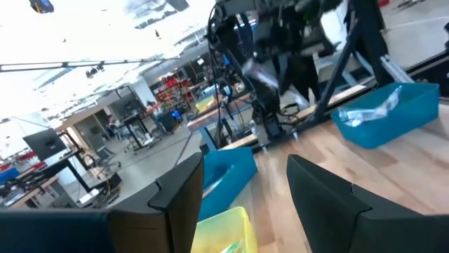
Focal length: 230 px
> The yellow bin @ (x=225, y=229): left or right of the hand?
left
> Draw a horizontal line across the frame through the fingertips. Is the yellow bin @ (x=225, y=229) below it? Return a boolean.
true
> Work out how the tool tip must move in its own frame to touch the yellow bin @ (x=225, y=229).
1.2cm left, 27.3cm down, 24.4cm forward
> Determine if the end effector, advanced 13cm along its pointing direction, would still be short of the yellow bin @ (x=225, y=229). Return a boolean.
true
